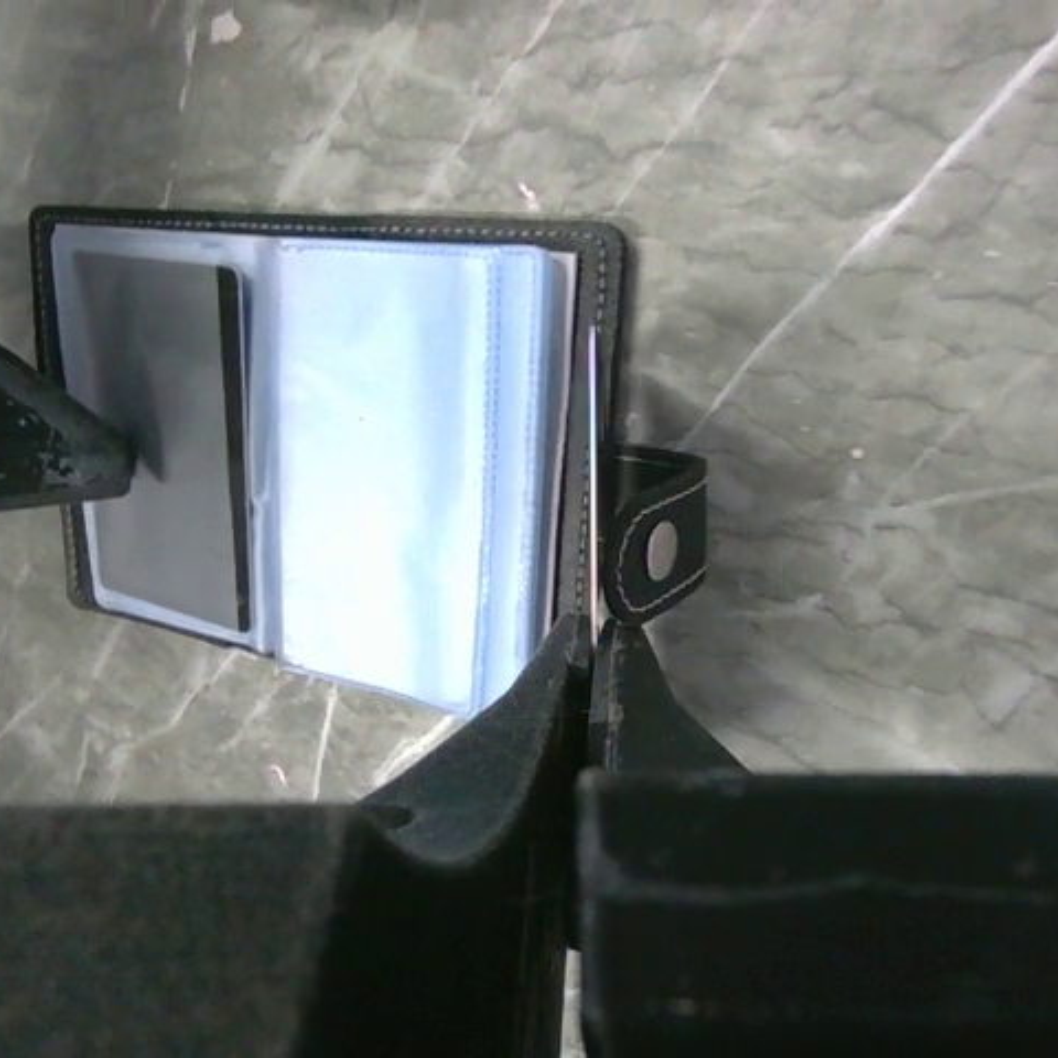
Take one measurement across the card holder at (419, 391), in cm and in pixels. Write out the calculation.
Real span ≈ 10.1 cm
Edges: (361, 684), (372, 217)
Apparent span = √((372 - 361)² + (684 - 217)²) = 467 px
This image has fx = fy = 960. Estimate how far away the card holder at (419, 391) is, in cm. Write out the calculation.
Depth = focal length · real span / apparent span = 960 · 10.1 / 467 = 20.8 cm
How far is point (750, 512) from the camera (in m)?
0.18
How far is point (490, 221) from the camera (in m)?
0.19
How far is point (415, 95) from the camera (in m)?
0.19
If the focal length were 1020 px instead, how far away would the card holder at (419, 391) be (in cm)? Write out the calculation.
Depth = focal length · real span / apparent span = 1020 · 10.1 / 467 = 22.1 cm
